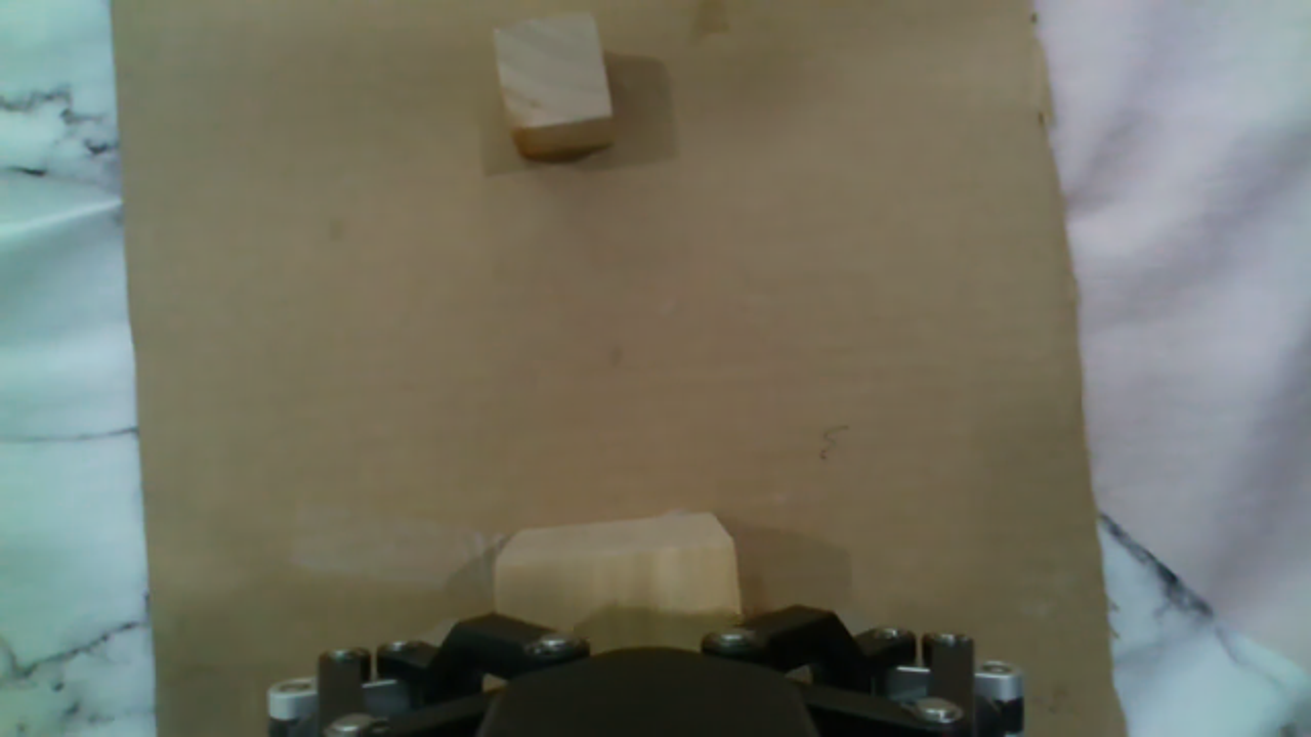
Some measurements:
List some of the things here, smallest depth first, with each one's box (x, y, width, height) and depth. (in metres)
1. wooden block: [494, 514, 248, 137]; 0.228 m
2. wooden block: [494, 12, 121, 148]; 0.260 m
3. brown cardboard sheet: [115, 0, 1008, 737]; 0.291 m
4. white cloth: [1037, 0, 274, 667]; 0.300 m

